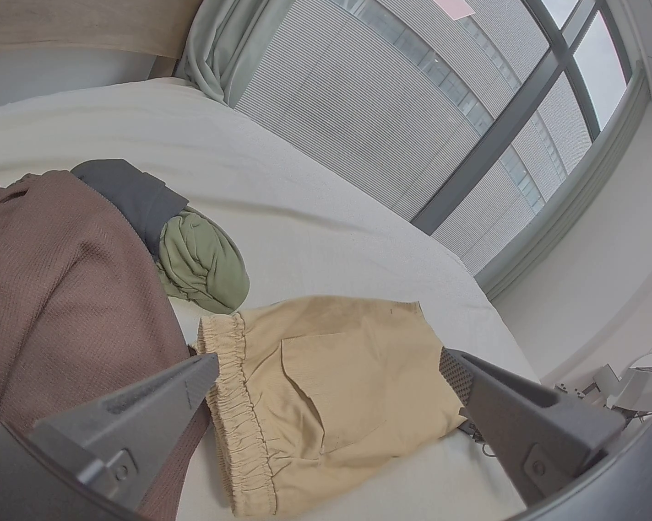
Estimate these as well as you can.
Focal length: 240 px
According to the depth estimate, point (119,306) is 14.6 centimeters from the camera.
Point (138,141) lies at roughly 32.9 centimeters from the camera.
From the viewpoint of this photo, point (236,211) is 39.0 centimeters away.
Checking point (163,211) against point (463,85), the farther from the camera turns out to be point (463,85).
